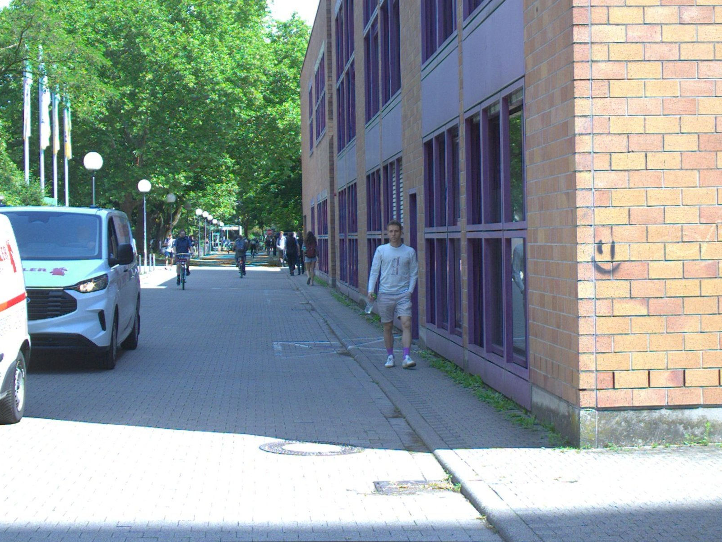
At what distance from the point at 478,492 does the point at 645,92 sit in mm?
3083

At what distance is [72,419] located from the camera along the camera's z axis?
13481 millimetres

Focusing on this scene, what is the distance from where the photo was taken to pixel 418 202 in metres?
22.9

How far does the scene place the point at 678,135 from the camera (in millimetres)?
10749

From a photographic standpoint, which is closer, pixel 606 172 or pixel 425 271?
pixel 606 172

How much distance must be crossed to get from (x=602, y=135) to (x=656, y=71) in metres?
0.58

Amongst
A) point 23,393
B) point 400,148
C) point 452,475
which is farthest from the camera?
point 400,148

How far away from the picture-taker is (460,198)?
59.1ft

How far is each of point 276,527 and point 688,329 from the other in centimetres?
364

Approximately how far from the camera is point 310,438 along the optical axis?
12.3 meters

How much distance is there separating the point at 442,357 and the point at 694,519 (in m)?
11.6

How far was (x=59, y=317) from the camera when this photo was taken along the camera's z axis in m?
17.4

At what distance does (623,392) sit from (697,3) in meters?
2.73

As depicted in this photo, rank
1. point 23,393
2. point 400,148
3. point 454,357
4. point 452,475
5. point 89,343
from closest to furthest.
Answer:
point 452,475
point 23,393
point 89,343
point 454,357
point 400,148

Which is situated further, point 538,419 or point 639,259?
point 538,419

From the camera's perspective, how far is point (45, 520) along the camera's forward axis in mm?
8713

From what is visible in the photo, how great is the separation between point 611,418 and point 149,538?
153 inches

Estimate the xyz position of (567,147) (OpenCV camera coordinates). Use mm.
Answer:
(1518, -898, 11357)

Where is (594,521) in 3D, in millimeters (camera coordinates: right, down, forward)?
(1278, 1357, 8465)

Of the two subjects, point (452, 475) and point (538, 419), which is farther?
point (538, 419)

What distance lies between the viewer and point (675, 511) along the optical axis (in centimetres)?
882

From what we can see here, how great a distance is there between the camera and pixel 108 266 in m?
18.0

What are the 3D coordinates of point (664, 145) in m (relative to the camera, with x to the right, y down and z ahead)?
(2.09, -0.86, 10.70)
